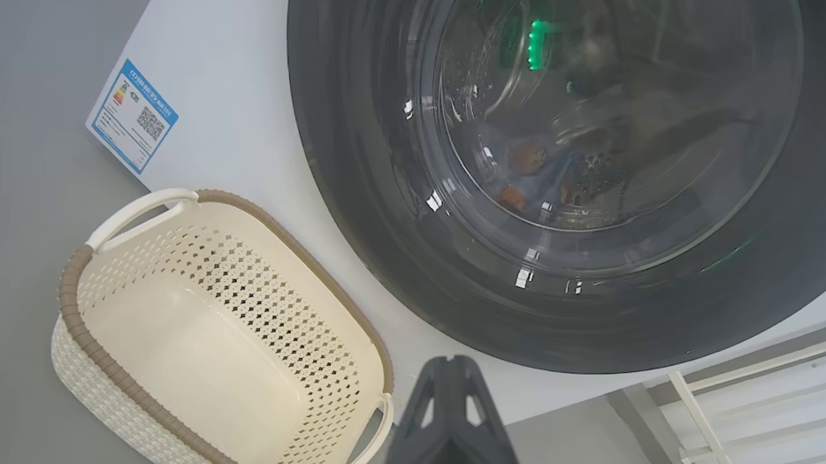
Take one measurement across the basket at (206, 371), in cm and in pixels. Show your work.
True size ≈ 23.2 cm
Edge pixels: (134, 447), (314, 260)
Size in pixels = √((314 - 134)² + (447 - 260)²) = 260 px
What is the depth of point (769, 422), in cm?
142.8
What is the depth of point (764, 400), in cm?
140.3
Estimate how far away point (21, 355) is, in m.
0.344
